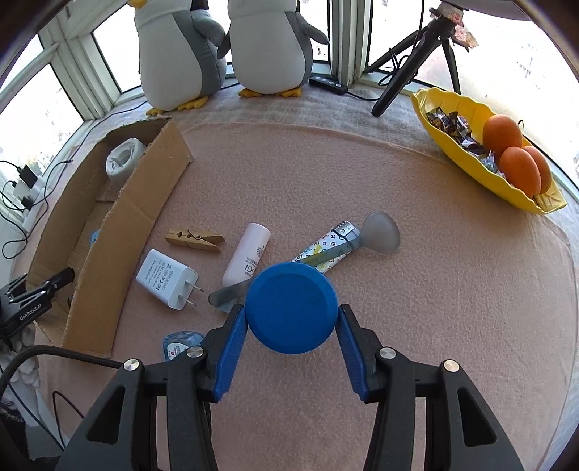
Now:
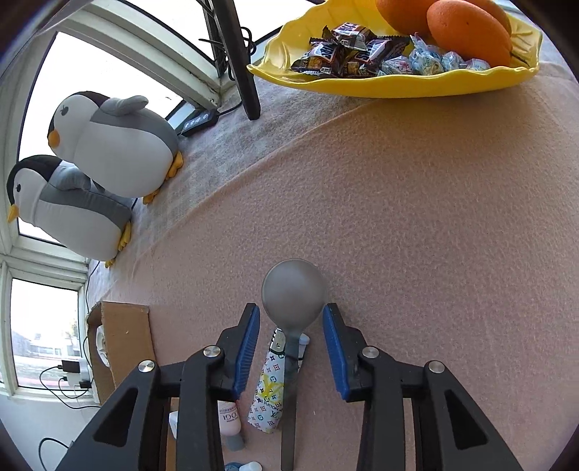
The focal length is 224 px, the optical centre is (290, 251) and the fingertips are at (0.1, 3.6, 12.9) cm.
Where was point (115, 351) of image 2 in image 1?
[150, 159]
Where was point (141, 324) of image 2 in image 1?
[180, 163]
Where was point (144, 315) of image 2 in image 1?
[187, 160]
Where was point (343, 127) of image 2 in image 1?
[427, 161]
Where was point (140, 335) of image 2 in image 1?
[174, 170]
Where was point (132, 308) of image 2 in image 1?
[185, 147]
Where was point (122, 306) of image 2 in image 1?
[181, 138]
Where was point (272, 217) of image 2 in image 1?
[366, 169]
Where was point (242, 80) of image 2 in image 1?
[391, 92]
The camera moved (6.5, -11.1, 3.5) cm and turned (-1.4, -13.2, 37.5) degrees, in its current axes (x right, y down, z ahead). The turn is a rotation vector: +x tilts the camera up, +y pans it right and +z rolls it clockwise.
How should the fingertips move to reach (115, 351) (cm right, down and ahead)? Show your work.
In image 1: (150, 159)
Lens distortion: too large to triangulate
Depth by eye: about 16.4 cm
Right of the camera: about -18.5 cm
Down from the camera: about 10.5 cm
Offset = (right, down, depth) - fingertips = (-18.5, 10.5, 16.4) - (0.1, 3.6, 12.9) = (-18.6, 6.9, 3.5) cm
Between the fingers? no
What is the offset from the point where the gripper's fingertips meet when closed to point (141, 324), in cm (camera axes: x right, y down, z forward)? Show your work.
In image 1: (180, 163)
Lens distortion: too large to triangulate
Depth by eye: about 21.2 cm
Right of the camera: about -17.7 cm
Down from the camera: about 8.5 cm
Offset = (right, down, depth) - fingertips = (-17.7, 8.5, 21.2) - (0.1, 3.6, 12.9) = (-17.8, 4.9, 8.3) cm
Between the fingers? no
